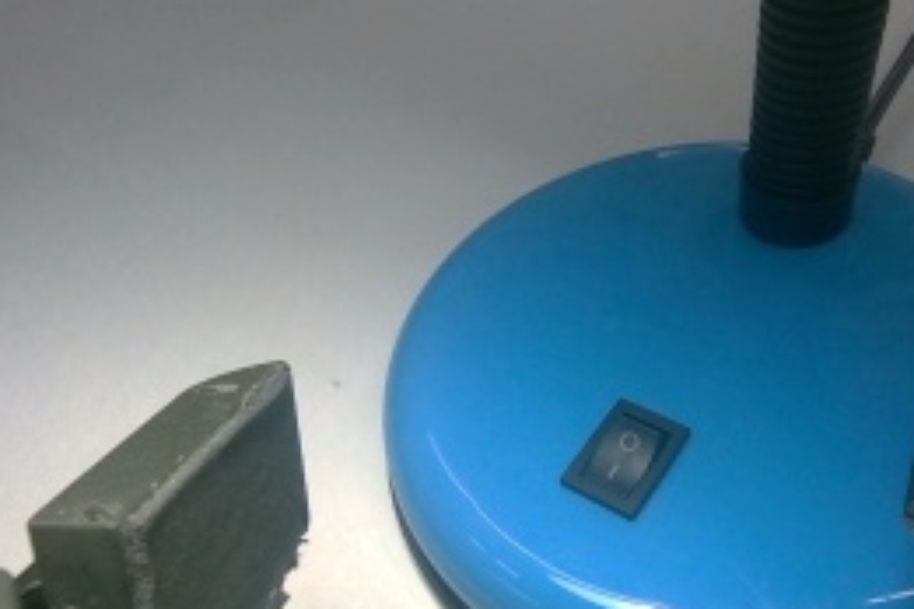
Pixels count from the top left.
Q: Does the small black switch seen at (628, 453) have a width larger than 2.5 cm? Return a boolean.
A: False
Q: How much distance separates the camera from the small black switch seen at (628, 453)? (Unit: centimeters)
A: 13.6 cm.
